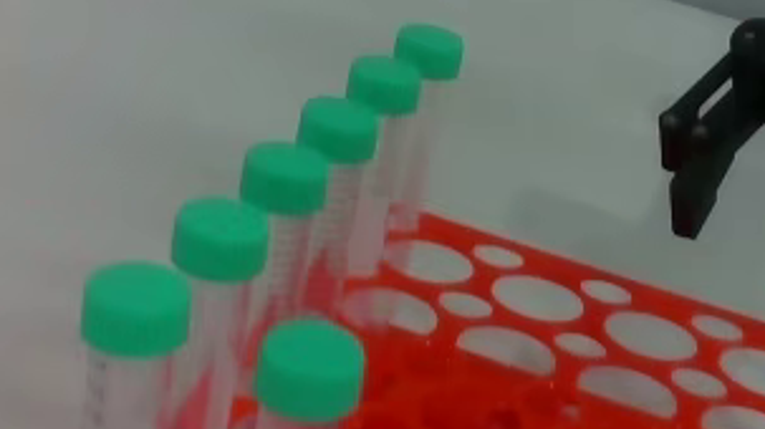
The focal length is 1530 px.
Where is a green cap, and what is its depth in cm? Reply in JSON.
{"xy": [311, 362], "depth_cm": 29.1}
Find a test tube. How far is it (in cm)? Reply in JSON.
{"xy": [137, 304], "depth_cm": 29.6}
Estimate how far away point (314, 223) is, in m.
0.376
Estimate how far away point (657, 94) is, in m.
0.797
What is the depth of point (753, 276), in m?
0.633
